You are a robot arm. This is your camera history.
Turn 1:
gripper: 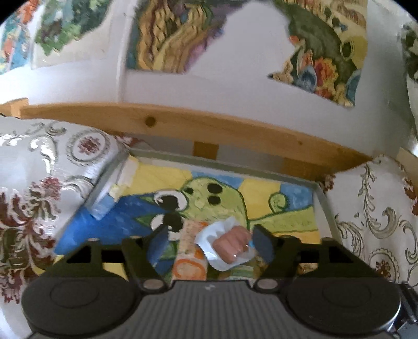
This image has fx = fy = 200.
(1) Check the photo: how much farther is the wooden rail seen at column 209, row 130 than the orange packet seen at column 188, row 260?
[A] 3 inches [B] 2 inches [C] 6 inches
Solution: [C] 6 inches
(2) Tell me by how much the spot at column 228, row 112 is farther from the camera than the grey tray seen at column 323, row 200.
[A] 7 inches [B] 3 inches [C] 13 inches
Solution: [B] 3 inches
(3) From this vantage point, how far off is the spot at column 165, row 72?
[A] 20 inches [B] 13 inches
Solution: [B] 13 inches
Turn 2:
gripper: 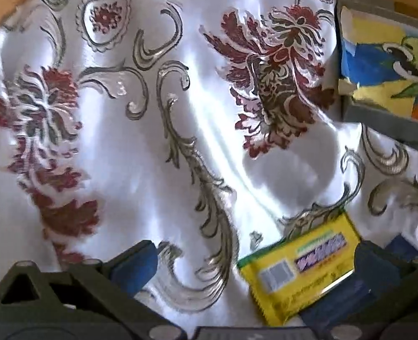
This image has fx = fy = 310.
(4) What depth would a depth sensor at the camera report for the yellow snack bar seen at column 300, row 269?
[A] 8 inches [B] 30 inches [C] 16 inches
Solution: [A] 8 inches
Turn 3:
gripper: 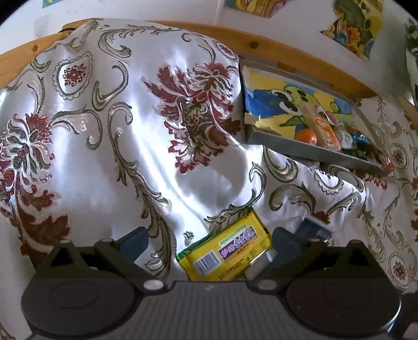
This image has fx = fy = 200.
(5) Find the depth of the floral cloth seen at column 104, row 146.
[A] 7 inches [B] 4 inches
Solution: [A] 7 inches
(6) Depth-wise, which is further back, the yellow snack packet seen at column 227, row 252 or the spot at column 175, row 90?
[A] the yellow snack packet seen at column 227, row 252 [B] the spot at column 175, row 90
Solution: [B] the spot at column 175, row 90
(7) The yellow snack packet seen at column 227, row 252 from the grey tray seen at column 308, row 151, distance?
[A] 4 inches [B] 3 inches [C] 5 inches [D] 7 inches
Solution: [D] 7 inches
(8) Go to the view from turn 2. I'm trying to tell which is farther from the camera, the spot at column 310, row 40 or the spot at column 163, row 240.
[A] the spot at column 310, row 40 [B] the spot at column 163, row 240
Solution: [A] the spot at column 310, row 40
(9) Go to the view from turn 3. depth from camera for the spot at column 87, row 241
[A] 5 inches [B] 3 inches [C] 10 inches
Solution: [A] 5 inches
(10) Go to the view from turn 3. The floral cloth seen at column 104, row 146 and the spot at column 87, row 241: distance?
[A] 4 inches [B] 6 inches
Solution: [A] 4 inches
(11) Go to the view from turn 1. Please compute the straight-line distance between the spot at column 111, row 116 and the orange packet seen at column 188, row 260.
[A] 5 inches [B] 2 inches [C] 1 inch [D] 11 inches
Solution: [D] 11 inches
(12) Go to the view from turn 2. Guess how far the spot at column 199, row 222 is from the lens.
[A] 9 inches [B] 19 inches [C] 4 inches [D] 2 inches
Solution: [A] 9 inches
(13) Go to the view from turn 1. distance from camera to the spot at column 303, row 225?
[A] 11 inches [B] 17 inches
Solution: [A] 11 inches
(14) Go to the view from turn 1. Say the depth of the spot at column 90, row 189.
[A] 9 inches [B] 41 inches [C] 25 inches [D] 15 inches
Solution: [A] 9 inches
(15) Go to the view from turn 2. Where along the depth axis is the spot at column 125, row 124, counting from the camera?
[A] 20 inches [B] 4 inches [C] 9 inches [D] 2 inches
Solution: [C] 9 inches
